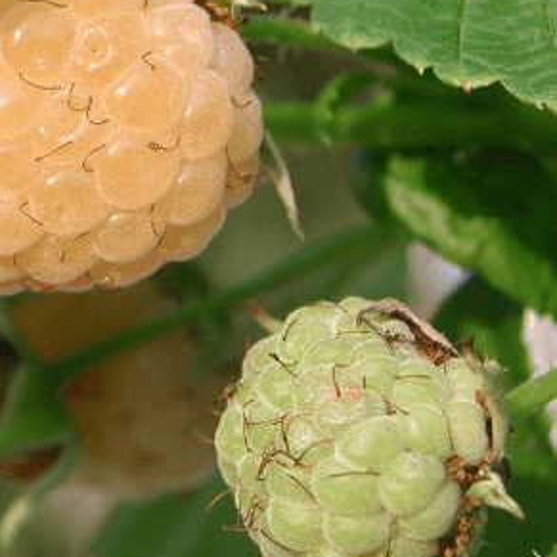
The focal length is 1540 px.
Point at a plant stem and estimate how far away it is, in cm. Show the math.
Position in the image: (228, 295)
Edges: (48, 376), (389, 230)
Size in the image = √((389 - 48)² + (376 - 230)²) = 371 px
True size ≈ 2.4 cm
Depth = focal length × true size / size in the image = 1540 × 2.4 / 371 = 10.0 cm
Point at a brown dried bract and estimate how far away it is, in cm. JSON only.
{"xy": [418, 328], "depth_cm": 6.9}
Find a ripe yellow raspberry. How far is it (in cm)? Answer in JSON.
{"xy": [48, 100], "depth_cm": 7.0}
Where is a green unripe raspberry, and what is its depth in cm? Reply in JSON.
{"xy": [360, 446], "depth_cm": 6.6}
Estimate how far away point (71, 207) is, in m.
0.071
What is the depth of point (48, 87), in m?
0.070
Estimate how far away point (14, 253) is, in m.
0.071
